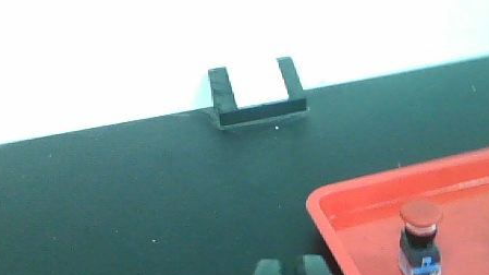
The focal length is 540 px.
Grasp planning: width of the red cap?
3.7 centimetres

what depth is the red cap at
48.7 centimetres

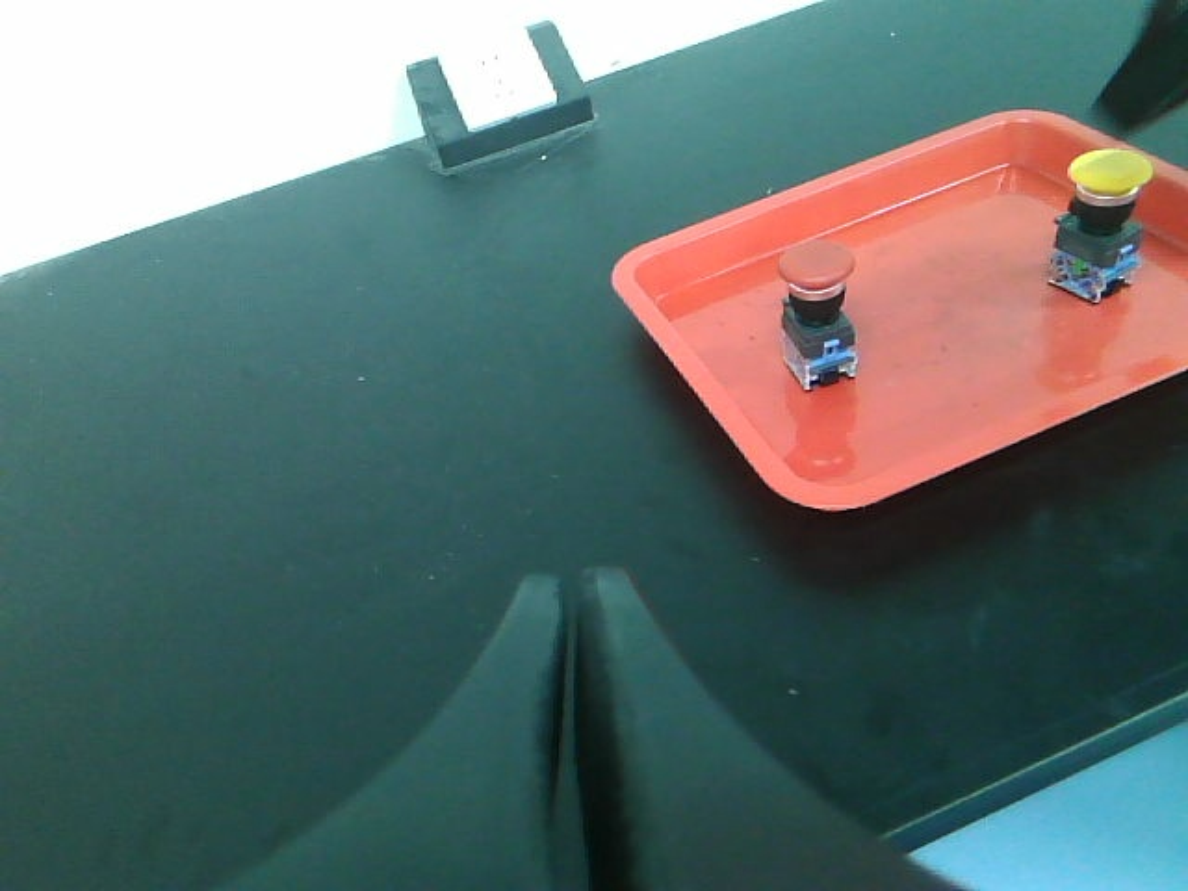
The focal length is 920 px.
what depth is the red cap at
47.0 centimetres

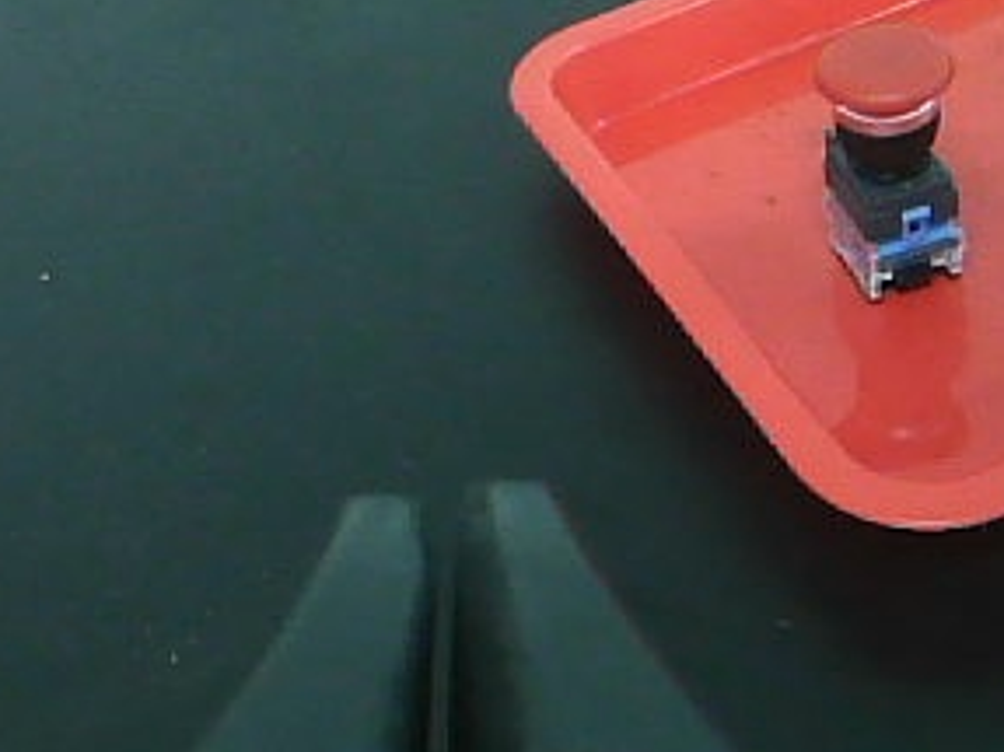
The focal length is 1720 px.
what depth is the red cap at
48.1 centimetres

